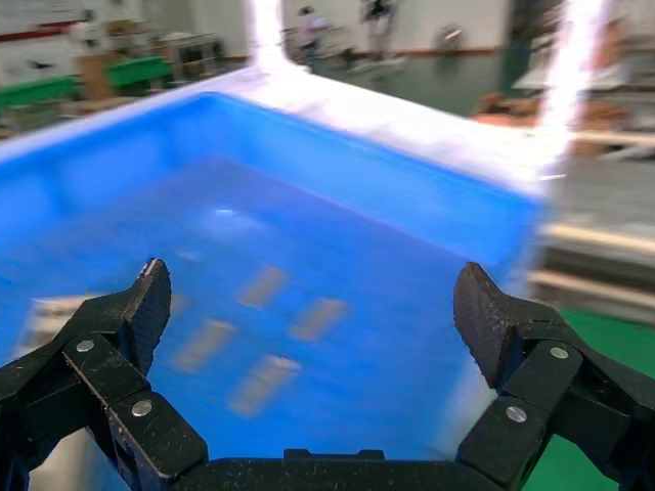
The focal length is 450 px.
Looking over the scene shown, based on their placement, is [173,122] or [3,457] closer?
[3,457]

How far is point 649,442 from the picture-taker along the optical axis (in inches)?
3.66

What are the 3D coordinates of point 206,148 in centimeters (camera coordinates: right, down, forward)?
(-13.9, -11.1, 50.1)

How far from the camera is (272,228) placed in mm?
403

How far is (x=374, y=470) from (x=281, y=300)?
263 mm

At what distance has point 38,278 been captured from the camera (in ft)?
1.04

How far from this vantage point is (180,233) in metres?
0.38

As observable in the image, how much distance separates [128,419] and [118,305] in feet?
0.16

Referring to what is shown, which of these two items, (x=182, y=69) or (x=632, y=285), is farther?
(x=182, y=69)

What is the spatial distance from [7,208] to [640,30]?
3.83m

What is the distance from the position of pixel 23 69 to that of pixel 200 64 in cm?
219.5

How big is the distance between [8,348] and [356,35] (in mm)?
6053

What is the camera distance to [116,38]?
18.701ft

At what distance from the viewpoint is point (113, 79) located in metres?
5.17

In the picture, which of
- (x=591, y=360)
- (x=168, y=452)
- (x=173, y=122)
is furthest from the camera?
(x=173, y=122)

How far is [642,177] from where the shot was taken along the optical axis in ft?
3.48

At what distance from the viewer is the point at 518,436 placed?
0.08 m

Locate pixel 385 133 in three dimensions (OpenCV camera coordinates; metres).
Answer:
(0.075, -0.148, 0.597)

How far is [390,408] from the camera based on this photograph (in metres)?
0.26

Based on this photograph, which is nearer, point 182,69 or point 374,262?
point 374,262

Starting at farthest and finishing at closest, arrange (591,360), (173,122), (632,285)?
(632,285), (173,122), (591,360)

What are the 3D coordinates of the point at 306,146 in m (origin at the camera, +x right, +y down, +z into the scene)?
(-0.022, -0.098, 0.445)

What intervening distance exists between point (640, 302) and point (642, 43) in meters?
2.97
